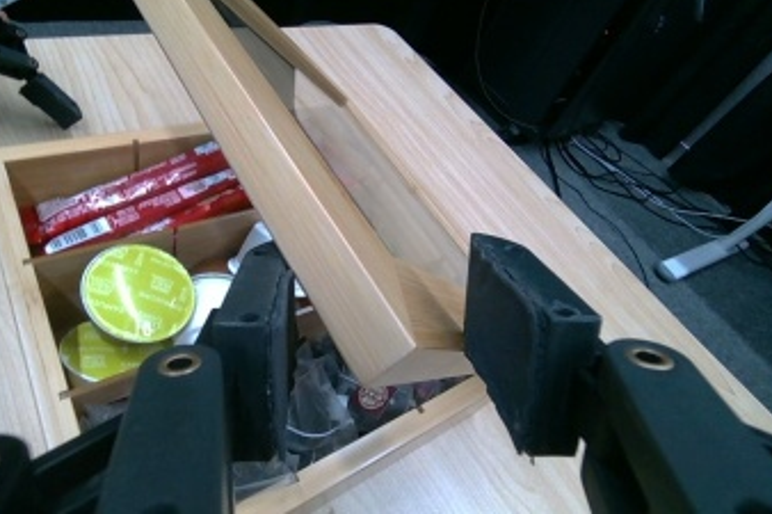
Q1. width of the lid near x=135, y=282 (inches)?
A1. about 2 in

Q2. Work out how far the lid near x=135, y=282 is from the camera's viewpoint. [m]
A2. about 0.24 m

